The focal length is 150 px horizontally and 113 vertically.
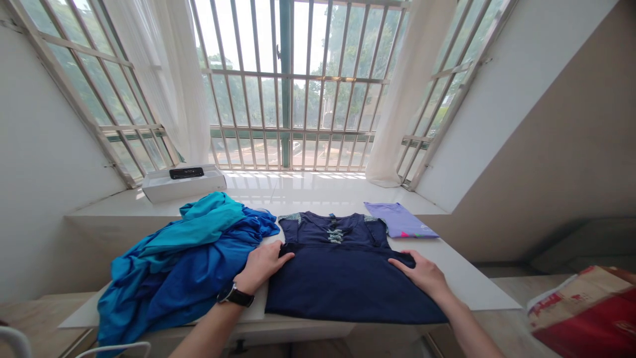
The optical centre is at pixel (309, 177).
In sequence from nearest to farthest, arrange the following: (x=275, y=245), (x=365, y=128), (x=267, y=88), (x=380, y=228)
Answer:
(x=275, y=245), (x=380, y=228), (x=267, y=88), (x=365, y=128)

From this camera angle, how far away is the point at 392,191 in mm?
1108

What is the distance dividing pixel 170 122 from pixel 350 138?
4.221ft

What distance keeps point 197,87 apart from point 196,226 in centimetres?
105.7

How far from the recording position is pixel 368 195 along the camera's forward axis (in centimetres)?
122.3

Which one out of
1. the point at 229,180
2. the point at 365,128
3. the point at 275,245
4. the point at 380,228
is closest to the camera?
the point at 275,245

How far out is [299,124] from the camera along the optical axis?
3.706 feet

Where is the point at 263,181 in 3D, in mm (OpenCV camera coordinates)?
(-426, 45, 1429)

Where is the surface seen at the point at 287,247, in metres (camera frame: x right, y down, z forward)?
(-0.064, 0.269, 0.452)

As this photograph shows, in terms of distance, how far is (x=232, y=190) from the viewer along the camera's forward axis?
148.2cm

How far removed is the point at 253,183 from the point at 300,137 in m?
0.720

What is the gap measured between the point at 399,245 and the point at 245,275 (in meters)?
0.444

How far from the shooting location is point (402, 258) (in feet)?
1.385

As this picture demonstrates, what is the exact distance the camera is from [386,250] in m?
0.458

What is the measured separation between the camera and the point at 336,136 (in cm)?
119.7

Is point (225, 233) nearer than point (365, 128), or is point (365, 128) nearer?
point (225, 233)

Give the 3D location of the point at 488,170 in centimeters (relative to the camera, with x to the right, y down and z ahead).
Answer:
(76.3, -4.2, 65.4)

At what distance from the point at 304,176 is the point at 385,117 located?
2.705 ft

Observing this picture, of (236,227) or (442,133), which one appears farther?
(442,133)

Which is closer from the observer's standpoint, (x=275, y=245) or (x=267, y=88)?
(x=275, y=245)

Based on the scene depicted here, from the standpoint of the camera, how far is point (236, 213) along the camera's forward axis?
449mm

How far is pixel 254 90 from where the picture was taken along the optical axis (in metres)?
0.986

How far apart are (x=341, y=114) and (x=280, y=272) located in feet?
3.881
